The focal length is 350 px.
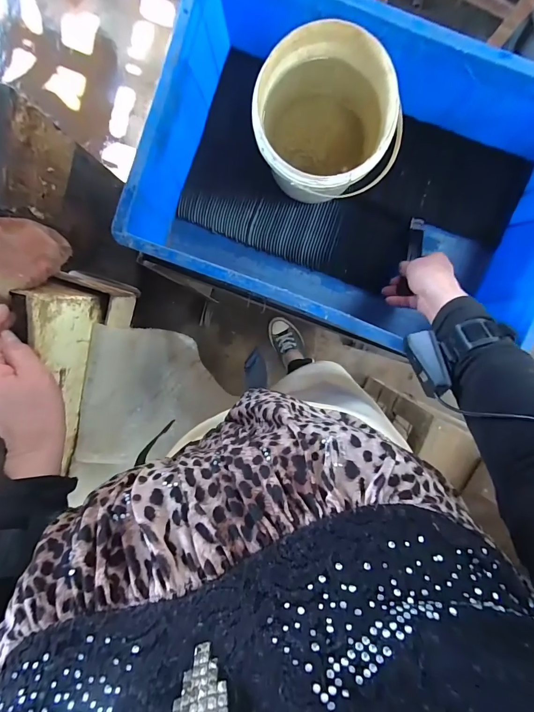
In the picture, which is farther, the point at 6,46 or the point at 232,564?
the point at 6,46

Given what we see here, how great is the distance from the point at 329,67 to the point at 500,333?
14.99 inches

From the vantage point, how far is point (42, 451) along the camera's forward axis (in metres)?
0.312

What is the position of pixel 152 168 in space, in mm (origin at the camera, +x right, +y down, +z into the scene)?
(-137, -226, 423)

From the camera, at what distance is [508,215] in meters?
0.526

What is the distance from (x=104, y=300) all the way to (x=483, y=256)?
55.7 cm

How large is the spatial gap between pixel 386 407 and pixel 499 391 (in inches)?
28.45

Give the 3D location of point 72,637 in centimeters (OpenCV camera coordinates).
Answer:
(-8.7, 12.6, 15.7)

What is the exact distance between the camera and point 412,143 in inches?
19.95

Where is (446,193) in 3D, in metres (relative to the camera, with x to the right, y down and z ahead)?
(0.269, -0.243, 0.525)

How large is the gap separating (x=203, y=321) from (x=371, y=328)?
2.761ft

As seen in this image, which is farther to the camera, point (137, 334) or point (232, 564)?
point (137, 334)

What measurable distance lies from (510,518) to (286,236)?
0.447 m

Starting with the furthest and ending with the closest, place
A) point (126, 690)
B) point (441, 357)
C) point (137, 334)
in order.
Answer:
1. point (137, 334)
2. point (441, 357)
3. point (126, 690)

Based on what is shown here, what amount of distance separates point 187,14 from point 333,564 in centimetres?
54.0

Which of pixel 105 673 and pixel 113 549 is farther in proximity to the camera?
pixel 113 549

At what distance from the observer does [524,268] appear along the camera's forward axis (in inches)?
18.10

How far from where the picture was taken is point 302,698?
12.2cm

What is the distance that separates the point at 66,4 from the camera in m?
1.085

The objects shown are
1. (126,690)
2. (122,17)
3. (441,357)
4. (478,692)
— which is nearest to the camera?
(478,692)

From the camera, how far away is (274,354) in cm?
121.8

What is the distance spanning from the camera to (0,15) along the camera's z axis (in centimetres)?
111.8

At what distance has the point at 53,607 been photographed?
16.3 centimetres
